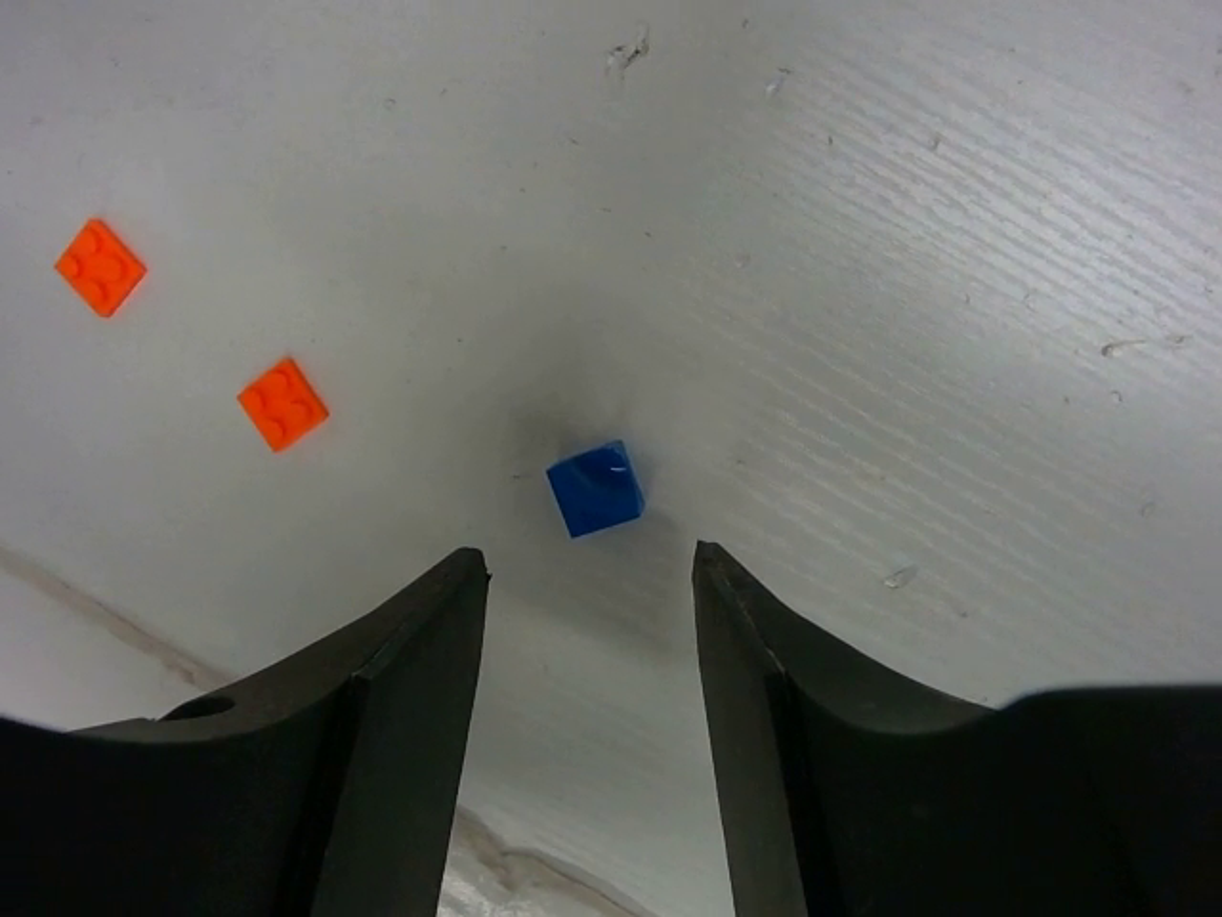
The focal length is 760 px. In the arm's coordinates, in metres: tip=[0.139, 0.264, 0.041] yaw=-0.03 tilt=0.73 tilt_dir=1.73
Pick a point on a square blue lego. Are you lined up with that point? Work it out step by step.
Square blue lego: pixel (596, 488)
Spot straight below the gripper: (607, 535)
Offset right in the picture ≈ -0.001 m
Offset up in the picture ≈ 0.013 m
Picture right, in the arm's axes = (cos(yaw), sin(yaw)) = (cos(-0.03), sin(-0.03)) = (1.000, -0.030)
Picture up, in the arm's axes = (-sin(yaw), cos(yaw)) = (0.030, 1.000)
Move = offset right × picture right + offset up × picture up = -0.001 × (1.000, -0.030) + 0.013 × (0.030, 1.000) = (-0.001, 0.013) m
New position = tip + move = (0.139, 0.264) + (-0.001, 0.013) = (0.138, 0.277) m
Distance to move = √((-0.001)² + 0.013²) = 0.013 m
Lined up (within 0.02 m)? 0.013 < 0.02, so yes
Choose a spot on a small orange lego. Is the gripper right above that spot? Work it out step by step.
Small orange lego: pixel (281, 402)
Spot straight below the gripper: (607, 535)
Offset right in the picture ≈ -0.076 m
Offset up in the picture ≈ 0.031 m
Picture right, in the arm's axes = (cos(yaw), sin(yaw)) = (cos(-0.03), sin(-0.03)) = (1.000, -0.030)
Picture up, in the arm's axes = (-sin(yaw), cos(yaw)) = (0.030, 1.000)
Move = offset right × picture right + offset up × picture up = -0.076 × (1.000, -0.030) + 0.031 × (0.030, 1.000) = (-0.075, 0.033) m
New position = tip + move = (0.139, 0.264) + (-0.075, 0.033) = (0.064, 0.297) m
Distance to move = √((-0.075)² + 0.033²) = 0.082 m
Lined up (within 0.02 m)? 0.082 ≥ 0.02, so no
